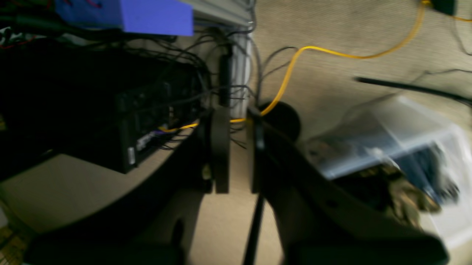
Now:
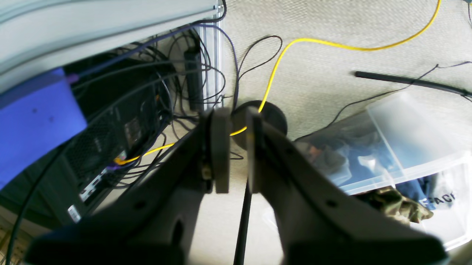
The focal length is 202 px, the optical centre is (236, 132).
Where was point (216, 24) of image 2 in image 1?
[247, 35]
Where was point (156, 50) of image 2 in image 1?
[196, 57]
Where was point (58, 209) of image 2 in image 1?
[121, 145]
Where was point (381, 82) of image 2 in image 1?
[380, 87]
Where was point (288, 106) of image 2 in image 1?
[301, 107]
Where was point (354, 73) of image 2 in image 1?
[356, 79]
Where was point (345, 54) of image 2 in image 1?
[349, 63]
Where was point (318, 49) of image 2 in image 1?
[326, 58]
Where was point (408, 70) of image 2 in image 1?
[401, 77]
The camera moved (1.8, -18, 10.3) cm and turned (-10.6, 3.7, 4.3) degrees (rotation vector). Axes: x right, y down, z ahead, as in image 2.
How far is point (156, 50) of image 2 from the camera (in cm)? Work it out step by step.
Match in image 1: (196, 57)
Lens distortion: small
With the camera's turn undone = (196, 57) rotated by (10.6, -3.7, -4.3) degrees = (170, 13)
Disparity in y = 13 - 50 = -37 px
Pixels from centre = 13 - 132 = -119 px
Depth = (focal length * move down - pixels from centre * move ahead) / disparity = (202 * (-18) - (-119) * 10.3) / (-37) = (-3636 - (-1225.7)) / (-37) = -2410.3 / (-37) = 65.1 cm
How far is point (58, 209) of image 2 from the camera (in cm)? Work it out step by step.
Match in image 1: (121, 145)
Lens distortion: small
With the camera's turn undone = (121, 145) rotated by (10.6, -3.7, -4.3) degrees = (103, 117)
Disparity in y = 117 - 209 = -92 px
Pixels from centre = 117 - 132 = -15 px
Depth = (focal length * move down - pixels from centre * move ahead) / disparity = (202 * (-18) - (-15) * 10.3) / (-92) = (-3636 - (-154.5)) / (-92) = -3481.5 / (-92) = 37.8 cm
